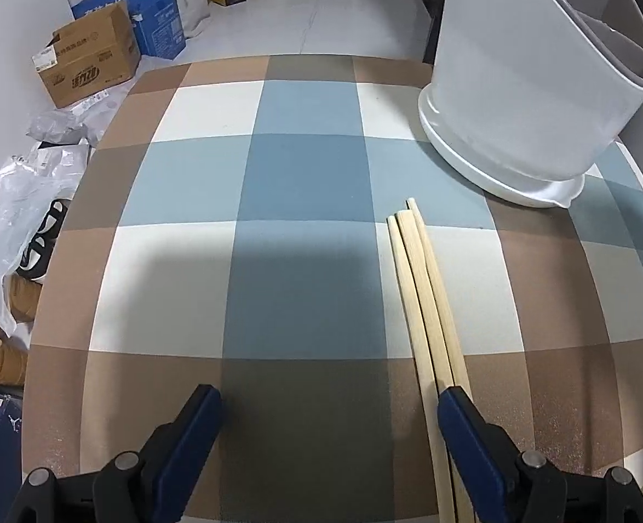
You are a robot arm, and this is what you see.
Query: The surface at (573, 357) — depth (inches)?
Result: 4.8 inches from the camera.
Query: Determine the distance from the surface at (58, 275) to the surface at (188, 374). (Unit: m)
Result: 0.093 metres or so.
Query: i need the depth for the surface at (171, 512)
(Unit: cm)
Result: 5.9 centimetres or so.
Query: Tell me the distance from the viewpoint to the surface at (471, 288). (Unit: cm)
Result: Depth: 13.8 centimetres.
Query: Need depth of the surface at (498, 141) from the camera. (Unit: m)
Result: Roughly 0.137 metres.
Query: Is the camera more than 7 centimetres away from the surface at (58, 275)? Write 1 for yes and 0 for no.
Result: 1
